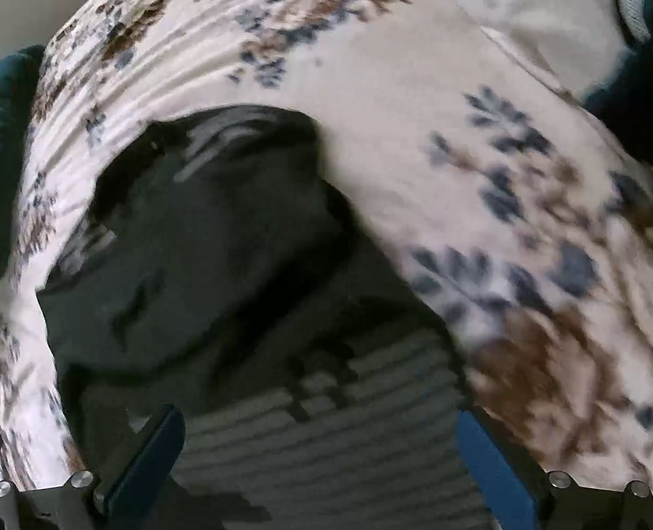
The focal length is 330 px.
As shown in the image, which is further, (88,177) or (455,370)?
(88,177)

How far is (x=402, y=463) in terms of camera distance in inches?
9.41

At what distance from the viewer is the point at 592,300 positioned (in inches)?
8.88

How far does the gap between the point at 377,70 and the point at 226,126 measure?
17.7 cm

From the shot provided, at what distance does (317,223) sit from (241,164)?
4.10 inches

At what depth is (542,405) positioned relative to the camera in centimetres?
22.4

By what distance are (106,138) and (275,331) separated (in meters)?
0.454

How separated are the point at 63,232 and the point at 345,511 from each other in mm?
584

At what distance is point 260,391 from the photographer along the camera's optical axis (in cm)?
28.1

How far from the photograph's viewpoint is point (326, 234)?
0.916 feet

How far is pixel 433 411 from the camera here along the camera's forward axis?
9.53 inches

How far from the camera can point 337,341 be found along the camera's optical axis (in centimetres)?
27.0

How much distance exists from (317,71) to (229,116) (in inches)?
4.44

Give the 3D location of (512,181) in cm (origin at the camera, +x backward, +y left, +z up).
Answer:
(-26.8, -17.2, 8.4)

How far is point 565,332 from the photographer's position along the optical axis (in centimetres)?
23.0

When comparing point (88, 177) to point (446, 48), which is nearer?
point (446, 48)

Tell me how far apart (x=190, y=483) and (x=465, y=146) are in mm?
456

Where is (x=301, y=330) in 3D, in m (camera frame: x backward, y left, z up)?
(-0.276, 0.021, -0.056)

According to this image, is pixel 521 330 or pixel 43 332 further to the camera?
pixel 43 332

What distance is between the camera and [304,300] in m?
0.279

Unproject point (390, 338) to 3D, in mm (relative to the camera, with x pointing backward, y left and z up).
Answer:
(-263, -53, -60)
